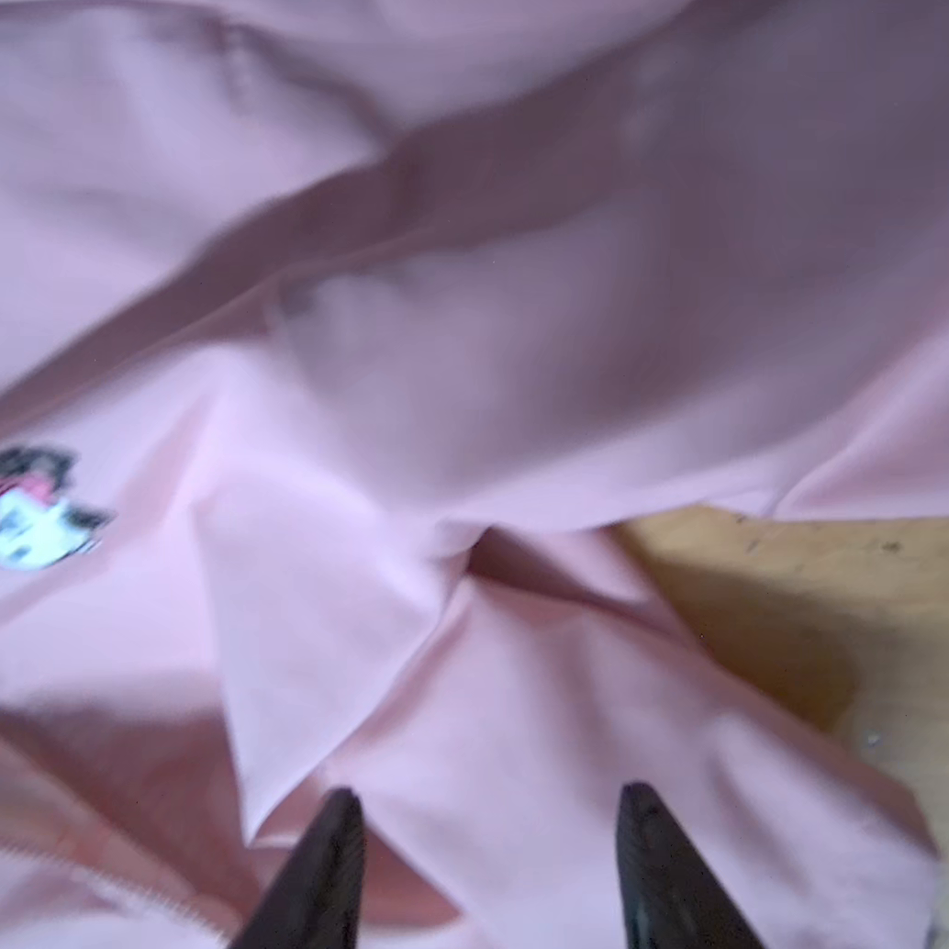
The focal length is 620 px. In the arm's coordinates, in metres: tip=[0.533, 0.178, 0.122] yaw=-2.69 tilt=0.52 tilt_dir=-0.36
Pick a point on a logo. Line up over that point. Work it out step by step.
Logo: at (16, 507)
Spot straight below the gripper: (581, 638)
Error right in the image ≈ -0.156 m
Error up in the image ≈ 0.032 m
Image right, in the arm's axes = (cos(yaw), sin(yaw)) = (cos(-2.69), sin(-2.69)) = (-0.900, -0.436)
Image up, in the arm's axes = (-sin(yaw), cos(yaw)) = (0.436, -0.900)
Move = error right · image right + error up · image up = -0.156 · (-0.900, -0.436) + 0.032 · (0.436, -0.900) = (0.154, 0.039) m
New position = tip + move = (0.533, 0.178) + (0.154, 0.039) = (0.687, 0.217) m
Length of the move = √(0.154² + 0.039²) = 0.159 m
Lined up already (within 0.02 m)? 0.159 ≥ 0.02, so no
